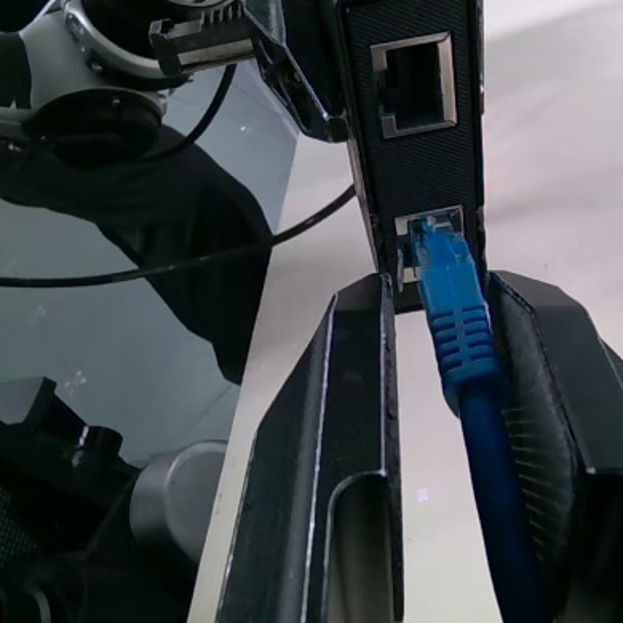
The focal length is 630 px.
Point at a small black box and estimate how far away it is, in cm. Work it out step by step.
Pixel: (408, 90)
Opposite edges: (350, 120), (479, 96)
Span in pixels = √((479 − 350)² + (120 − 96)²) = 131 px
Real span ≈ 2.1 cm
Depth = focal length × real span ÷ span in pixels = 630 × 2.1 ÷ 131 = 10.1 cm
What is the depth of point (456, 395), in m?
0.076
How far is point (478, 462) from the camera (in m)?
0.070
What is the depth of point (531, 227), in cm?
27.1
